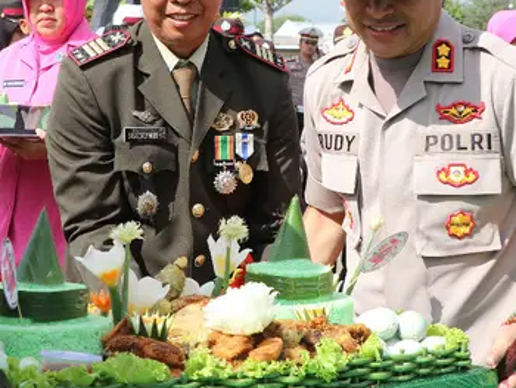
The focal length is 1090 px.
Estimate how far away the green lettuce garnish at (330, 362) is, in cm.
207.7
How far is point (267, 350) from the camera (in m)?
2.055
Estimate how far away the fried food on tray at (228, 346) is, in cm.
206.6
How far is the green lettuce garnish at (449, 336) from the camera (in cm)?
232.6
